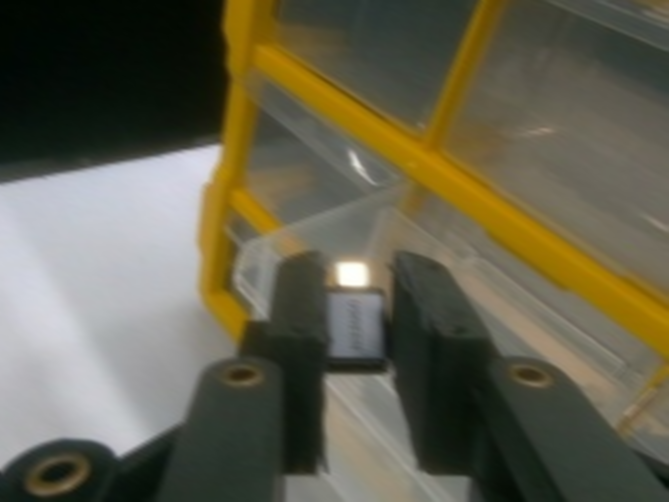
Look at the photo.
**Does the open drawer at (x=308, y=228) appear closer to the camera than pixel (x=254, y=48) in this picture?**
Yes

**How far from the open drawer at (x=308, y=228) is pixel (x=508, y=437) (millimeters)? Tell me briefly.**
138 mm

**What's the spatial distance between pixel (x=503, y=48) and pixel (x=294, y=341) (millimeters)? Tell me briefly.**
Straight line: 165 mm.

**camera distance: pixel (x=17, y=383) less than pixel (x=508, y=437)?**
No

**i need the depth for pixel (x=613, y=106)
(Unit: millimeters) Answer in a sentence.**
Pixel (x=613, y=106) sits about 177 mm away.

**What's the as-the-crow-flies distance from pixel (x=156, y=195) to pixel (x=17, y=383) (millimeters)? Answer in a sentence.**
I'd say 234 mm.

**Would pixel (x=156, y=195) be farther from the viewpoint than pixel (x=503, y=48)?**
Yes

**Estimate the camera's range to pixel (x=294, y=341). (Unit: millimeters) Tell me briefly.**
About 75 mm.

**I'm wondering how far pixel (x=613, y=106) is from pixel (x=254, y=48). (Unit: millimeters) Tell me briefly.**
Around 185 mm.

